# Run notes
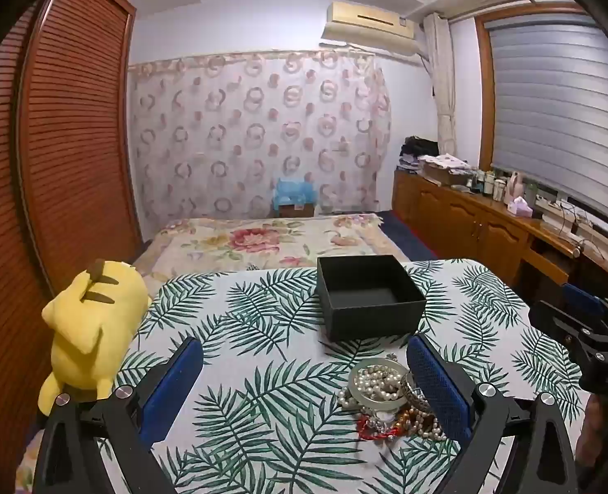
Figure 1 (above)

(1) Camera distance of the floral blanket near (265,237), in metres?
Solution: 1.31 m.
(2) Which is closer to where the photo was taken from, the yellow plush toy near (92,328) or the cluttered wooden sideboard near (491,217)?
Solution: The closer one is the yellow plush toy.
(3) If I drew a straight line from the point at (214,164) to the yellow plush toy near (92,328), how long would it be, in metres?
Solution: Estimated: 1.86 m.
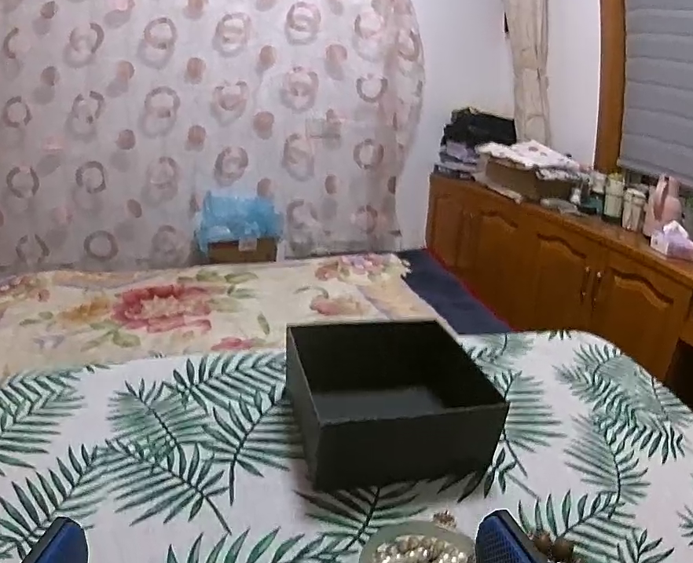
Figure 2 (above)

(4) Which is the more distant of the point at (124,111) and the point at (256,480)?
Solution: The point at (124,111) is the farther one.
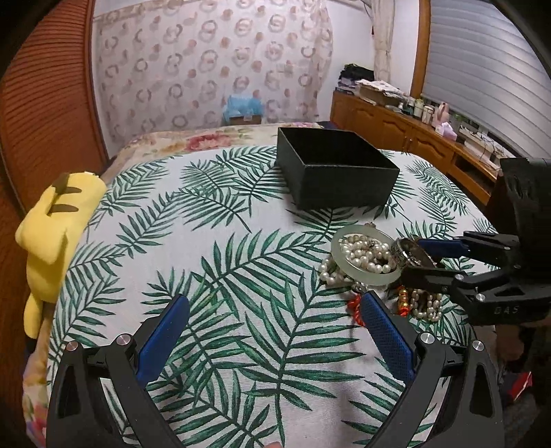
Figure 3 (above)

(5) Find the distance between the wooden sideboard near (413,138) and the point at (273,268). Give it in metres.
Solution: Looks like 1.56 m.
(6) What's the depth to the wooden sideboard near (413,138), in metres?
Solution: The wooden sideboard near (413,138) sits about 1.16 m away.
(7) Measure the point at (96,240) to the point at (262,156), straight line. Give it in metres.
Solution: It comes to 0.27 m.
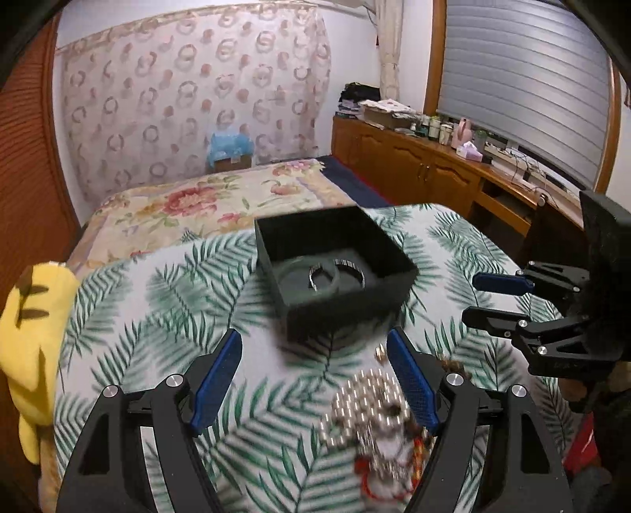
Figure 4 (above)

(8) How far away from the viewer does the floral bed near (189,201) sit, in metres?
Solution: 0.99 m, roughly.
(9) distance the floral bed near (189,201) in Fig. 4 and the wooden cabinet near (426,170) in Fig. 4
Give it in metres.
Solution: 1.36 m
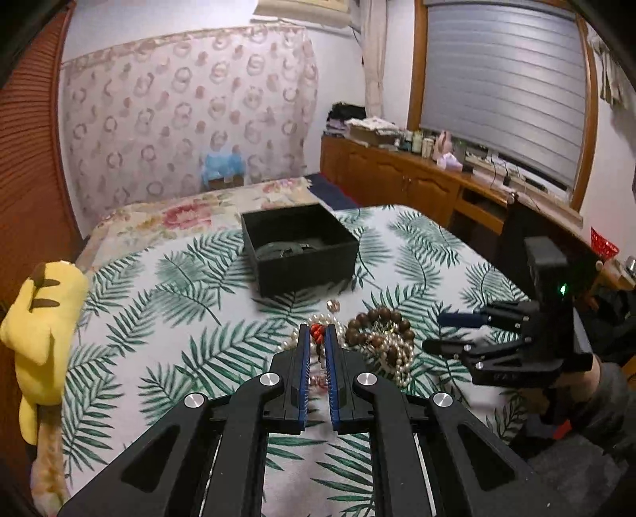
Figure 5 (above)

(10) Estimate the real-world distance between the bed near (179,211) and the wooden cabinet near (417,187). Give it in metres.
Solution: Approximately 1.43 m.
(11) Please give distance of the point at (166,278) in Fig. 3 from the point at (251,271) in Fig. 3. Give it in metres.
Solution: roughly 0.08 m
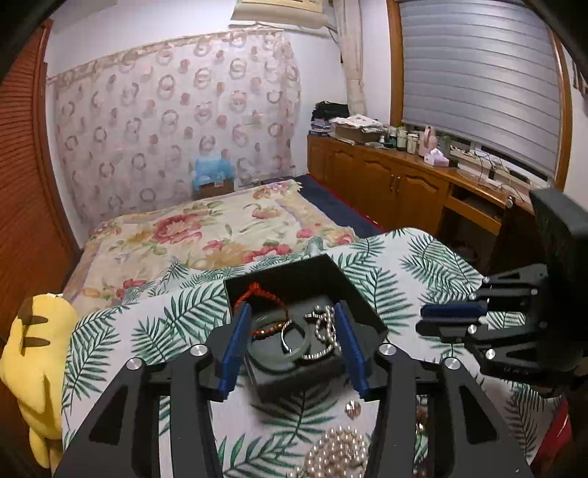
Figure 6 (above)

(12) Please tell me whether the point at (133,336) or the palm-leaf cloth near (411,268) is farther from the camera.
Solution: The more distant is the palm-leaf cloth near (411,268).
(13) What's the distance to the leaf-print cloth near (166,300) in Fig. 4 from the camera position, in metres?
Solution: I'd estimate 0.23 m.
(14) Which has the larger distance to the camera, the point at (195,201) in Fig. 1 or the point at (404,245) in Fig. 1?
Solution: Probably the point at (195,201) in Fig. 1.
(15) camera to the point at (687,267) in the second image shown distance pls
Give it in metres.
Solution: 1.23 m, roughly.
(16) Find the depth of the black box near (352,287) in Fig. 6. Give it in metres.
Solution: Roughly 0.23 m from the viewpoint.
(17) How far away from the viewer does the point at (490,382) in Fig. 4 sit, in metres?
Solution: It's about 0.18 m away.
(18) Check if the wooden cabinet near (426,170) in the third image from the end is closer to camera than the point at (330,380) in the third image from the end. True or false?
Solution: false
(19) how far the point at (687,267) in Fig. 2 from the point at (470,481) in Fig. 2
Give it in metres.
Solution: Around 1.36 m.
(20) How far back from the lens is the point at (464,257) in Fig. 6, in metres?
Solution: Depth: 1.22 m.
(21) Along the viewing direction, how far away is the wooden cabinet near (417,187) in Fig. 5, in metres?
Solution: The wooden cabinet near (417,187) in Fig. 5 sits about 1.42 m away.
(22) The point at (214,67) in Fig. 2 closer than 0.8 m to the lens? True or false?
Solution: false
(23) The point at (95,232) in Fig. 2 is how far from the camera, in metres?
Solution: Roughly 1.96 m from the viewpoint.
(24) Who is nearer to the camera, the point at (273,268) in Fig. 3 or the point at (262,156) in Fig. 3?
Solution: Closer: the point at (273,268) in Fig. 3
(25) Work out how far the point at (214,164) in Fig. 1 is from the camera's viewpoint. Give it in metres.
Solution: Somewhere near 1.99 m.
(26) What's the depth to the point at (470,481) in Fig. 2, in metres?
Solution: Approximately 0.30 m.
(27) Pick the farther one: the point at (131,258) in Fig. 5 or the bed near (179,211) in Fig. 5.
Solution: The more distant is the bed near (179,211) in Fig. 5.
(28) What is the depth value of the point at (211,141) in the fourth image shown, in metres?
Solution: It's roughly 1.67 m from the lens.
